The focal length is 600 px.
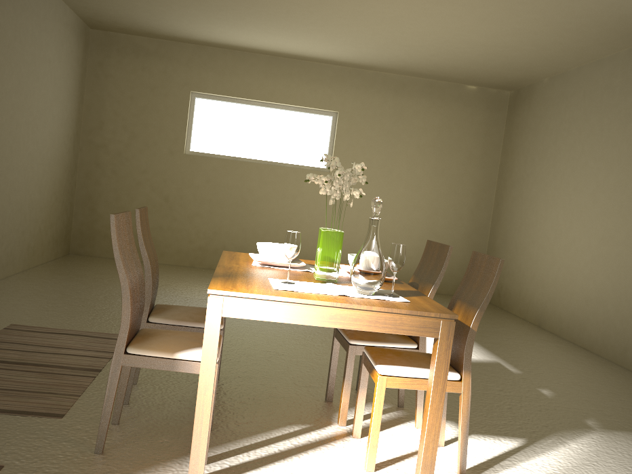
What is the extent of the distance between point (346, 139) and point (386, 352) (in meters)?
5.78

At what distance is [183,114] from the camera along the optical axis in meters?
8.10

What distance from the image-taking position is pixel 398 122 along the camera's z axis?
27.7 ft

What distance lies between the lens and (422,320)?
241 cm

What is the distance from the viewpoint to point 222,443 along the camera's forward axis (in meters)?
2.79

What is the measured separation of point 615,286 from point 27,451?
16.9 feet

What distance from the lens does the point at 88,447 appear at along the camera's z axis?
8.45 feet

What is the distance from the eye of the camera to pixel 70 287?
589 cm

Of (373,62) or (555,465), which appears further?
(373,62)

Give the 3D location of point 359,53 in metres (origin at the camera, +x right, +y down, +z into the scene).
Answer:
(0.53, -2.27, 7.43)

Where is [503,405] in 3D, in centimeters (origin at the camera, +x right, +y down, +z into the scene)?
(121, 109, 390)

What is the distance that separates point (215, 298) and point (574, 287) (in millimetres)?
5107

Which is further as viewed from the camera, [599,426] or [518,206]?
[518,206]

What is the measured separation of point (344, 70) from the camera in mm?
8284

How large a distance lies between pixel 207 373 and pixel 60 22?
19.0ft

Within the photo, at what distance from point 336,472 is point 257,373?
137 cm

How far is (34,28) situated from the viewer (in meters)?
5.97

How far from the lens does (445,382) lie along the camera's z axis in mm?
2438

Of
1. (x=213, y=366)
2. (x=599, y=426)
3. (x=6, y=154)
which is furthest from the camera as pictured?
(x=6, y=154)

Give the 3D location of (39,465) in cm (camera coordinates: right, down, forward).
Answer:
(-110, 91, 237)

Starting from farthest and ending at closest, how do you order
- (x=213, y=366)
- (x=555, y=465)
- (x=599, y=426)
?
(x=599, y=426) → (x=555, y=465) → (x=213, y=366)

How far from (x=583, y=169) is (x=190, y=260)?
504 cm

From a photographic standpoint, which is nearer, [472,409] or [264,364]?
[472,409]
